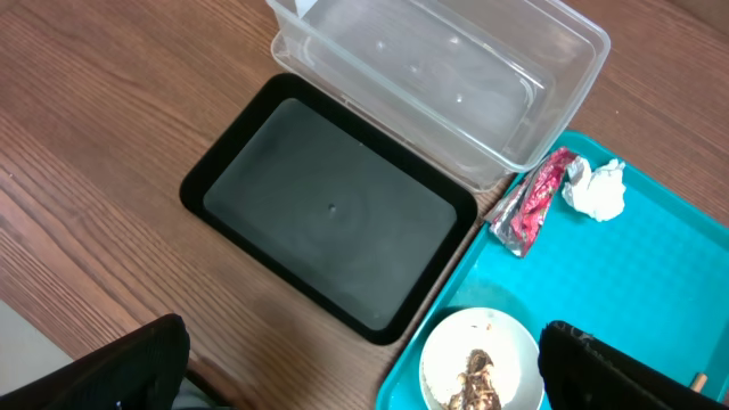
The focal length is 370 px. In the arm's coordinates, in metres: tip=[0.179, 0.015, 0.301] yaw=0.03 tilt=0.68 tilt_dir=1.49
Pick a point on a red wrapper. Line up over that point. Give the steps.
Red wrapper: at (517, 215)
Where the gripper would land: (338, 299)
Offset right in the image ≈ 0.192 m
Offset up in the image ≈ 0.090 m
Image right, in the arm's axes = (cos(yaw), sin(yaw)) = (cos(0.03), sin(0.03)) = (1.000, 0.030)
Image up, in the arm's axes = (-sin(yaw), cos(yaw)) = (-0.030, 1.000)
Move = offset right × image right + offset up × image up = 0.192 × (1.000, 0.030) + 0.090 × (-0.030, 1.000) = (0.189, 0.096) m
New position = tip + move = (0.179, 0.015) + (0.189, 0.096) = (0.368, 0.111) m
Length of the move = √(0.189² + 0.096²) = 0.212 m
Already lined up (within 0.02 m)? 0.212 ≥ 0.02, so no
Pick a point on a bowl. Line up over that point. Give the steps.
Bowl: at (480, 328)
Where the gripper would land: (338, 299)
Offset right in the image ≈ 0.147 m
Offset up in the image ≈ -0.028 m
Image right, in the arm's axes = (cos(yaw), sin(yaw)) = (cos(0.03), sin(0.03)) = (1.000, 0.030)
Image up, in the arm's axes = (-sin(yaw), cos(yaw)) = (-0.030, 1.000)
Move = offset right × image right + offset up × image up = 0.147 × (1.000, 0.030) + (-0.028) × (-0.030, 1.000) = (0.148, -0.024) m
New position = tip + move = (0.179, 0.015) + (0.148, -0.024) = (0.327, -0.009) m
Length of the move = √(0.148² + (-0.024)²) = 0.150 m
Already lined up (within 0.02 m)? 0.150 ≥ 0.02, so no
